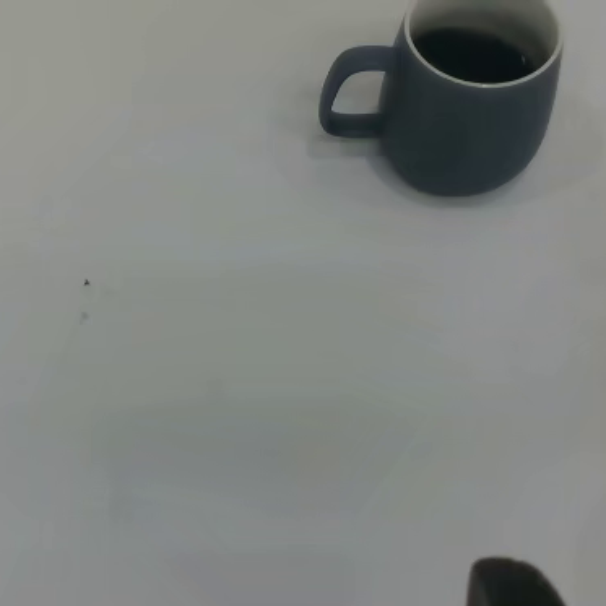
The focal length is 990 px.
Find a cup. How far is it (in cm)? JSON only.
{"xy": [471, 65], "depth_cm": 55.8}
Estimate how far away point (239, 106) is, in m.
0.60
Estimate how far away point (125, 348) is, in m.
0.53
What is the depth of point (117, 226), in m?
0.57
